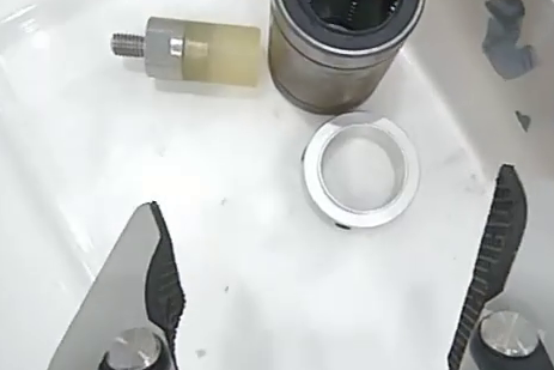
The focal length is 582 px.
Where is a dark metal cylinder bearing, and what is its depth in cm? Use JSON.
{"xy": [347, 14], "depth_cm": 21.5}
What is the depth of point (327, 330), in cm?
24.9
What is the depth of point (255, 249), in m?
0.250
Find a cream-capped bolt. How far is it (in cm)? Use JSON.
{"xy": [199, 53], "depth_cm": 23.7}
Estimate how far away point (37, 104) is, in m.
0.248
